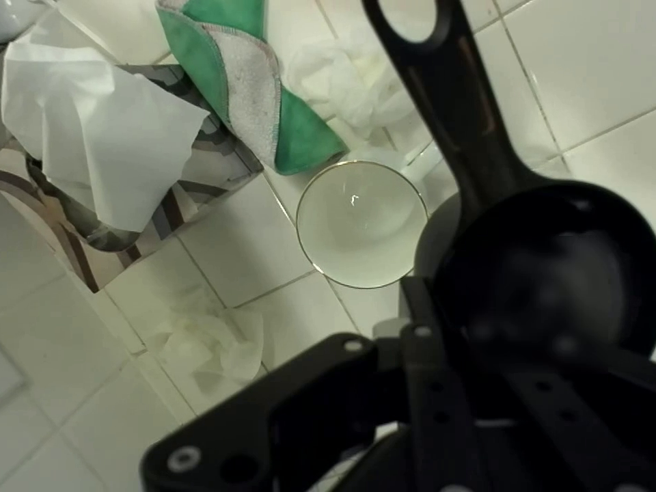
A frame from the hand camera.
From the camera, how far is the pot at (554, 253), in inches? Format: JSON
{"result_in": 7.0}
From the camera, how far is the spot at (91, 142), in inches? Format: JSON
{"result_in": 10.2}
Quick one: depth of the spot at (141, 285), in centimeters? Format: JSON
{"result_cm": 52.9}
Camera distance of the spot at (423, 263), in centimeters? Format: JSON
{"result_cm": 17.6}
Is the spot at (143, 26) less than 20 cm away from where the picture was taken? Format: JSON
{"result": false}
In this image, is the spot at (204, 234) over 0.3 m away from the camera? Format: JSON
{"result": true}
